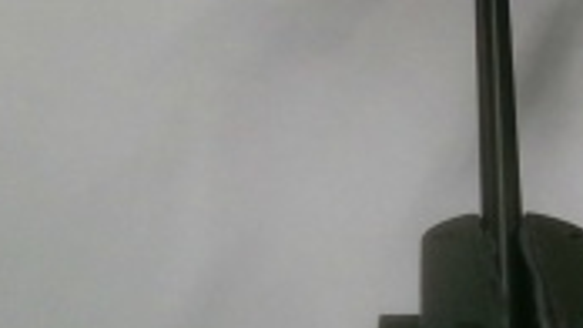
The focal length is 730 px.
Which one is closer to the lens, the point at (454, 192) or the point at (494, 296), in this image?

The point at (494, 296)

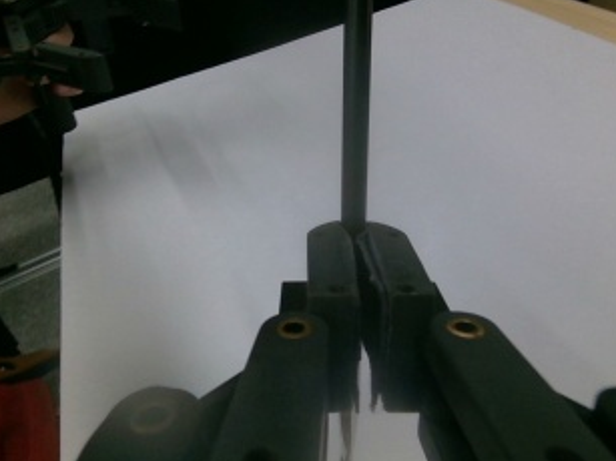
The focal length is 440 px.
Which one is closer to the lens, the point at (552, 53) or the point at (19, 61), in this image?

The point at (19, 61)

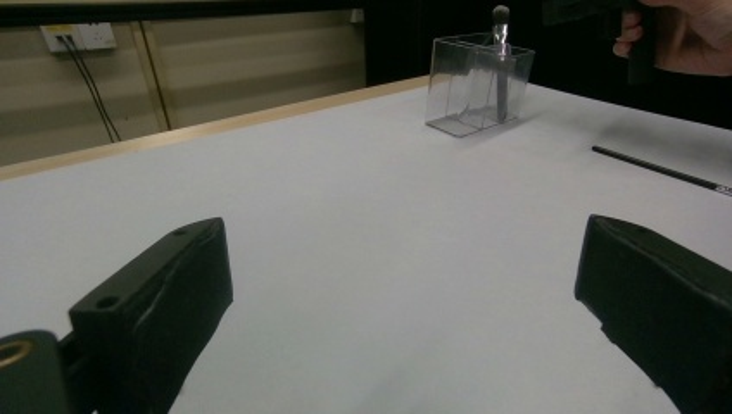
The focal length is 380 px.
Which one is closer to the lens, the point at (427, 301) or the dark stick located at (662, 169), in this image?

The point at (427, 301)

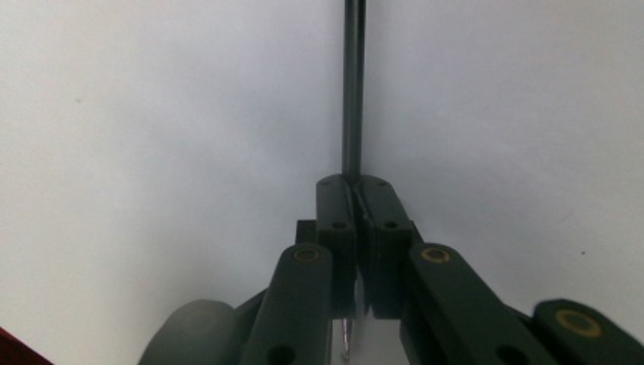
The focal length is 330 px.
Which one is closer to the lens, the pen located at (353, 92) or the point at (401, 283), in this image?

The point at (401, 283)

